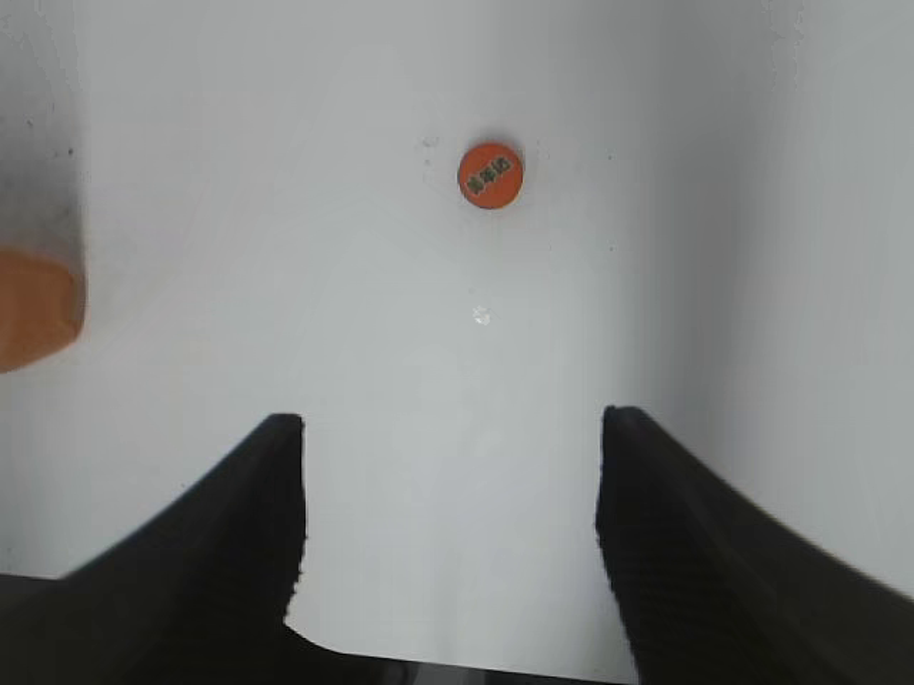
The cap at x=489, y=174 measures 2.8 cm across.
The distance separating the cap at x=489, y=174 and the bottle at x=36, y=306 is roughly 22.0 cm.
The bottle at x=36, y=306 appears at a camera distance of 33.0 cm.
